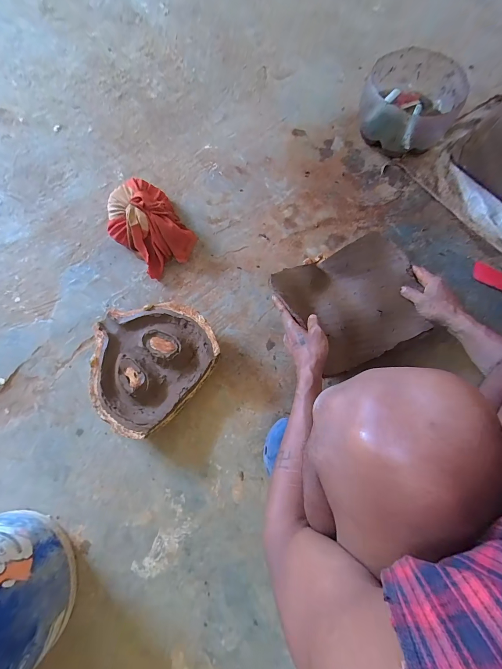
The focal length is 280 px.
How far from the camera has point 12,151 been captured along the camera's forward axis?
2.619 ft

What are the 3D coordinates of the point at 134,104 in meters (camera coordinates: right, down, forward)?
(-0.356, -0.703, 0.861)

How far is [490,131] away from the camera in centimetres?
64.1

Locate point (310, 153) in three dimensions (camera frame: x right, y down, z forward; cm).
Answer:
(16.2, -49.6, 77.4)

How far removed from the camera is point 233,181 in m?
0.766

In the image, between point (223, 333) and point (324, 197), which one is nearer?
point (223, 333)

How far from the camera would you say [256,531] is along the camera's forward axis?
1.826 feet

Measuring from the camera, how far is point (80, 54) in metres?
0.929

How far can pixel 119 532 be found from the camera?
55.8cm

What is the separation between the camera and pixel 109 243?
73.0 centimetres

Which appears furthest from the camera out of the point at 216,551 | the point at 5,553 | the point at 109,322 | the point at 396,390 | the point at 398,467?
the point at 109,322

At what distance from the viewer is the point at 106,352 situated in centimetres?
61.6

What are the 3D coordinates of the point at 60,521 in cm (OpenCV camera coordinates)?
(-38.0, 37.5, 56.4)

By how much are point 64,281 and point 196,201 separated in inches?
15.40

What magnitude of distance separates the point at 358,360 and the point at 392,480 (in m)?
0.437

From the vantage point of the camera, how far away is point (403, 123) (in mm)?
695

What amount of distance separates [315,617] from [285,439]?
22.8cm

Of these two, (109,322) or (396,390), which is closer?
(396,390)

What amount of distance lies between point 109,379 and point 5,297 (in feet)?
1.207

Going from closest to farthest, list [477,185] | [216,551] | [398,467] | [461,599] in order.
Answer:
[461,599], [398,467], [216,551], [477,185]

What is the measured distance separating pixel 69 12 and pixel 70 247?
91.6 centimetres

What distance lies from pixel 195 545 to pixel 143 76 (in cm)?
129.6

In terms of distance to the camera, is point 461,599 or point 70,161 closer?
point 461,599
